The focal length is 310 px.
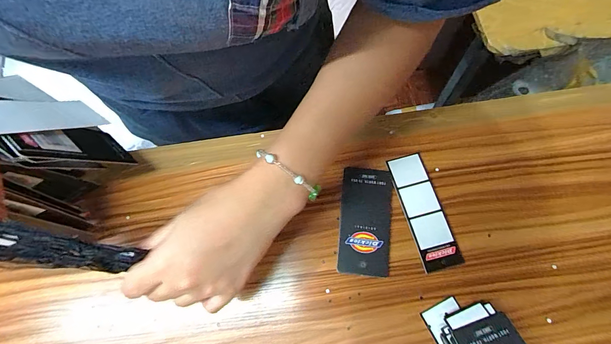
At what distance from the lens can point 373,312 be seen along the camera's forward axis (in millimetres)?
289

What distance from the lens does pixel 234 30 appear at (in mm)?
182

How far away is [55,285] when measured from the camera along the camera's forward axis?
321 millimetres

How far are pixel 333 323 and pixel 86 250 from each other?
213 millimetres

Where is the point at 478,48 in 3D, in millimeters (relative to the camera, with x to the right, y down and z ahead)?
(270, -193, 478)

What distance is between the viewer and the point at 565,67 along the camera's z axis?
41.3 cm

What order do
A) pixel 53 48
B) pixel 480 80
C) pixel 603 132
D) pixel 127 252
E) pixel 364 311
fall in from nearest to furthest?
pixel 53 48 → pixel 127 252 → pixel 364 311 → pixel 603 132 → pixel 480 80

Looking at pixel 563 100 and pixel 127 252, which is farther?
pixel 563 100

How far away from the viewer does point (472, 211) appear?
0.32 meters

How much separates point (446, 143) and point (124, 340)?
39.0 centimetres

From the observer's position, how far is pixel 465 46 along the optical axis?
50.2 cm

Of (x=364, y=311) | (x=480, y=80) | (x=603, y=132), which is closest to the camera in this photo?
(x=364, y=311)

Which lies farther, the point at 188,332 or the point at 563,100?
the point at 563,100

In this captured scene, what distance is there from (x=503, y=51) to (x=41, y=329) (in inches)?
23.38

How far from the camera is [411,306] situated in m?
0.29

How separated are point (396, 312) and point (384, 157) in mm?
156

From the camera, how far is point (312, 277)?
30.6 centimetres

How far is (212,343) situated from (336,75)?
0.27 m

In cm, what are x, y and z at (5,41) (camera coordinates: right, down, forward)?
(-15.8, -6.9, 16.1)

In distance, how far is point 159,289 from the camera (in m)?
0.22

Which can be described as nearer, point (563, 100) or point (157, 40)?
point (157, 40)

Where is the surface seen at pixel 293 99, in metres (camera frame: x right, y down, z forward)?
(-0.015, -0.095, 0.402)

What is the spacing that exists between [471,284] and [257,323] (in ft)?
0.69
